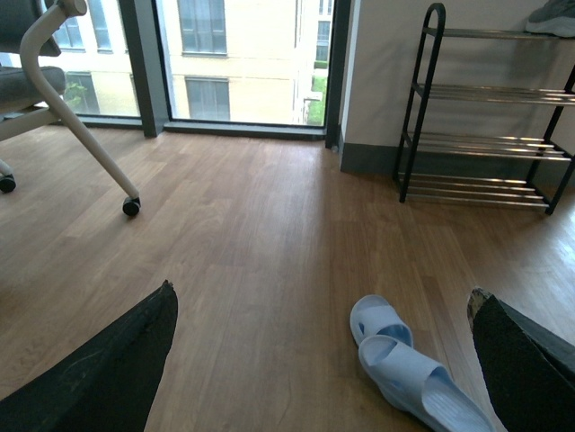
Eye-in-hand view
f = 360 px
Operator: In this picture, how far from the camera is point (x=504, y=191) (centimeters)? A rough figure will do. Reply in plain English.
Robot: The distance from the camera to point (x=504, y=191) is 126 centimeters.
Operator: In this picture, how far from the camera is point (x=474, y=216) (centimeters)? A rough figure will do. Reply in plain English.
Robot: The distance from the camera to point (x=474, y=216) is 110 centimeters.
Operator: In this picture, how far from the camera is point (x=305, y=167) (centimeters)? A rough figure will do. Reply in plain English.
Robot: The distance from the camera to point (x=305, y=167) is 141 centimeters.
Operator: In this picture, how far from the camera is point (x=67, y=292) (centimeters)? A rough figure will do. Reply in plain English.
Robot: The distance from the camera to point (x=67, y=292) is 79 centimeters.
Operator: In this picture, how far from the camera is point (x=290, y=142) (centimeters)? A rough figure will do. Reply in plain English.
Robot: The distance from the camera to point (x=290, y=142) is 166 centimeters.
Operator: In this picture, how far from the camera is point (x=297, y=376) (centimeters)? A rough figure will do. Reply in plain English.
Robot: The distance from the camera to point (x=297, y=376) is 63 centimeters.
